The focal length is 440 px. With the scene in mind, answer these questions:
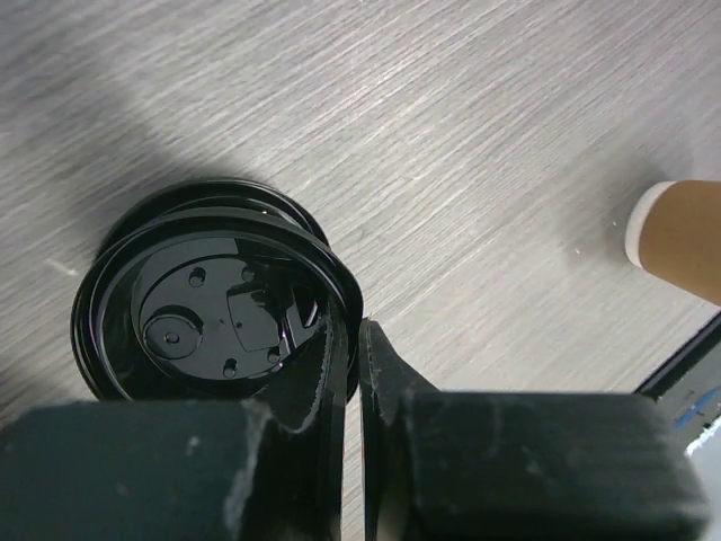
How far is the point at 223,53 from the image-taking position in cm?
15.9

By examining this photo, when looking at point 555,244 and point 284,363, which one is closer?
point 284,363

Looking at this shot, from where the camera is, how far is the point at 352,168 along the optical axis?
0.20 metres

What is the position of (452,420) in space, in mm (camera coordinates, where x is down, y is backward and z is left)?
(11, -33, -7)

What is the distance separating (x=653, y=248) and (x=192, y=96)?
27.9 cm

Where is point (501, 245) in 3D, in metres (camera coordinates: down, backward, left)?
(-0.016, -0.250, -0.079)

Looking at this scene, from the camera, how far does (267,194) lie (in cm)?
17.0

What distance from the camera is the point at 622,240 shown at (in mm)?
299

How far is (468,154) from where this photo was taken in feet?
0.72

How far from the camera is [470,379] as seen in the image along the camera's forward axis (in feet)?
0.91

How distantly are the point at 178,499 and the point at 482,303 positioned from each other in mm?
244

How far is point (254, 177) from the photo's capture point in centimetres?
17.8

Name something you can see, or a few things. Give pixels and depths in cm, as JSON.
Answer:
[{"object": "round black lid", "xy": [207, 309], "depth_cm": 14.5}]

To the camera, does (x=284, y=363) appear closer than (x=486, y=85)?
Yes

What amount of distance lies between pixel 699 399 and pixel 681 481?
52.7 centimetres

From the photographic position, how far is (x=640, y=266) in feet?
1.00

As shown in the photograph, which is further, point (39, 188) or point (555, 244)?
point (555, 244)

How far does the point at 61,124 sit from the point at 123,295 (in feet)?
0.20
